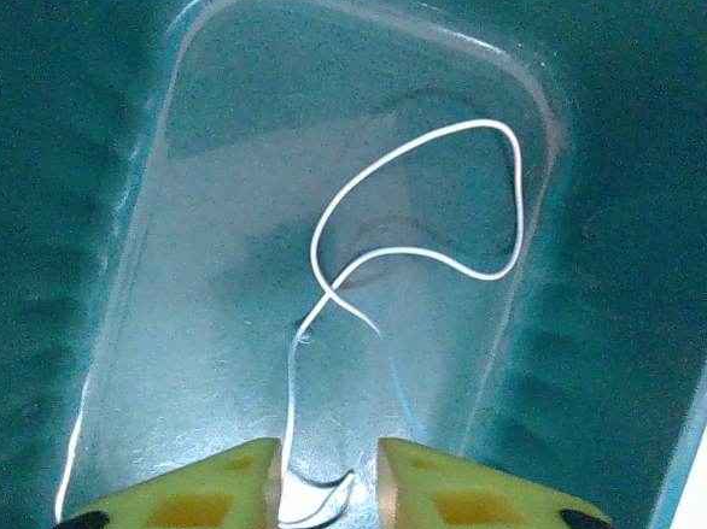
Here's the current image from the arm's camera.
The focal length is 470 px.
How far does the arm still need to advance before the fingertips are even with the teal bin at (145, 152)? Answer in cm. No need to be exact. approx. 8 cm
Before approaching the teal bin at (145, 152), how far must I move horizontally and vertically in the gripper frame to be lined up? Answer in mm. left: 56 mm, up: 45 mm
